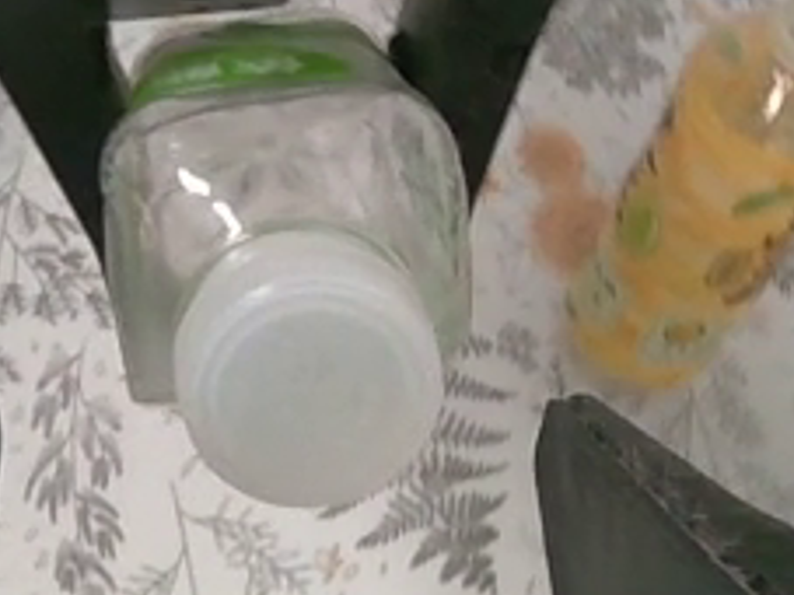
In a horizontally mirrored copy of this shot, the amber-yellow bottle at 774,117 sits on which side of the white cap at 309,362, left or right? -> left
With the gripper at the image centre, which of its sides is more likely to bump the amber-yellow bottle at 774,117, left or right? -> right
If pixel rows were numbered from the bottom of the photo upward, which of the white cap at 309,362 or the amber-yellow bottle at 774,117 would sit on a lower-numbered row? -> the white cap
